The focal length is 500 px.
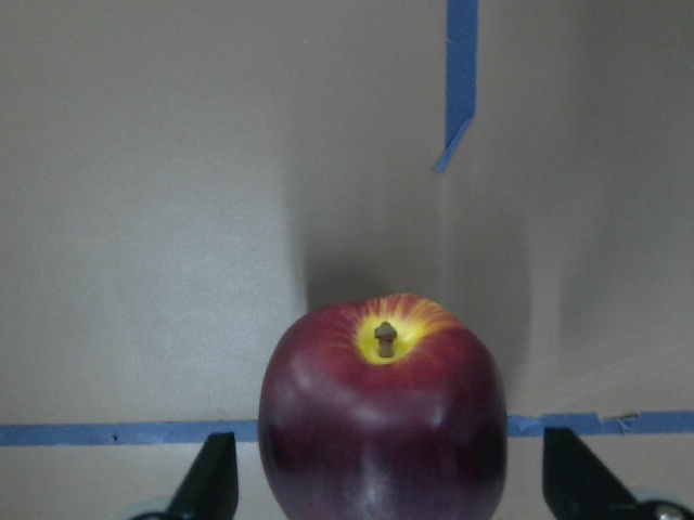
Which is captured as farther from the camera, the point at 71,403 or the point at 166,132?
the point at 71,403

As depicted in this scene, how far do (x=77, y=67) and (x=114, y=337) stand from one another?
0.097 metres

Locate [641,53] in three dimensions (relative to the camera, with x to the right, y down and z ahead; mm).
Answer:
(93, -66, 160)

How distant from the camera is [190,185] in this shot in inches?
6.96

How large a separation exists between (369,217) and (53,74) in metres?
0.117

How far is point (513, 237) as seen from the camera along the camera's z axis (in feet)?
0.579

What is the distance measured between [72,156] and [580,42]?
0.572 feet

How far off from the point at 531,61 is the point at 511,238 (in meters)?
0.058

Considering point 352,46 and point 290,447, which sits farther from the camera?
point 352,46

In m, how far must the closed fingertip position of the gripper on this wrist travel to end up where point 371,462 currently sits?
0.031

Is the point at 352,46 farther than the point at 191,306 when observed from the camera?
No

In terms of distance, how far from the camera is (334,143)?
17.1 centimetres

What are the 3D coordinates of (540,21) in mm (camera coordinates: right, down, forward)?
(60, -76, 159)

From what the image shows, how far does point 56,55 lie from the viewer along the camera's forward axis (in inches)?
6.60

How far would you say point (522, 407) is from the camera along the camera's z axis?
19.3 centimetres

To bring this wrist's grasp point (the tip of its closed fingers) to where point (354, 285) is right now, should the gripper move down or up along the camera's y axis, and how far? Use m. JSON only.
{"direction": "up", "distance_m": 0.048}

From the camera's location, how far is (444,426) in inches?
5.18

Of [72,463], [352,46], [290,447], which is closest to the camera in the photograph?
[290,447]

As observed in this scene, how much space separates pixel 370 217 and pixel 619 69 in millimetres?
93

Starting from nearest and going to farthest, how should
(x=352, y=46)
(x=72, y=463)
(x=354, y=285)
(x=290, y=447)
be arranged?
1. (x=290, y=447)
2. (x=352, y=46)
3. (x=354, y=285)
4. (x=72, y=463)

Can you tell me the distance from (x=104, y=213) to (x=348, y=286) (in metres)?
0.091

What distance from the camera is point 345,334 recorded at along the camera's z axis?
0.151 meters

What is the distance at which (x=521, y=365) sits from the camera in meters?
0.189

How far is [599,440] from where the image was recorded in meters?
0.195

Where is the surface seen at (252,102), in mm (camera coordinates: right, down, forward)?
(-32, -53, 169)

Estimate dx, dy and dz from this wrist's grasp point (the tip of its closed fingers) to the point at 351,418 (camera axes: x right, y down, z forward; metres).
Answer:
(-0.011, -0.016, -0.027)

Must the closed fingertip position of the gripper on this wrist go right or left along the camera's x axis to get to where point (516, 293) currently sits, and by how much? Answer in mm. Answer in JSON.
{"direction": "right", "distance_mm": 49}
